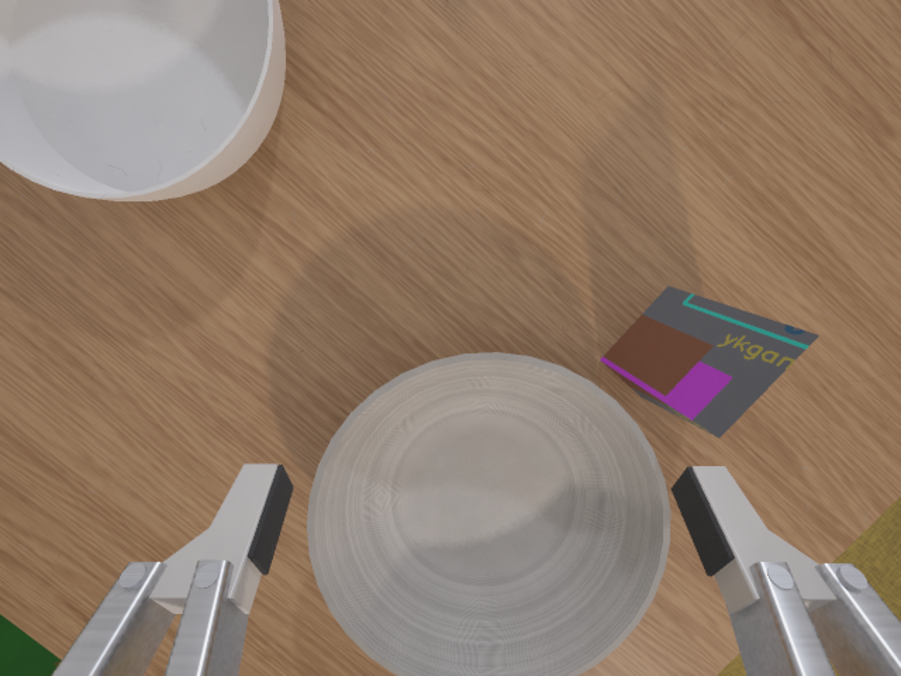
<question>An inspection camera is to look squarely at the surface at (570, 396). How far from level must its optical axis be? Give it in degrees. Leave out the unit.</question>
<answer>37</answer>
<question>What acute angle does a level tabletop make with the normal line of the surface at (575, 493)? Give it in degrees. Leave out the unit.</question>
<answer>60</answer>
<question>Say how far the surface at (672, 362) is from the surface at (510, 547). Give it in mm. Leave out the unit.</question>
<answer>118</answer>
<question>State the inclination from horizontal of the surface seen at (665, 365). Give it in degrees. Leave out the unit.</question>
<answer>65</answer>
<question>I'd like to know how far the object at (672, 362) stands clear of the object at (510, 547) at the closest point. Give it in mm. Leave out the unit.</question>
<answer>13</answer>
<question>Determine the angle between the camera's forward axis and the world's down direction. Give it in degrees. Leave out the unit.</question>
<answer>5</answer>
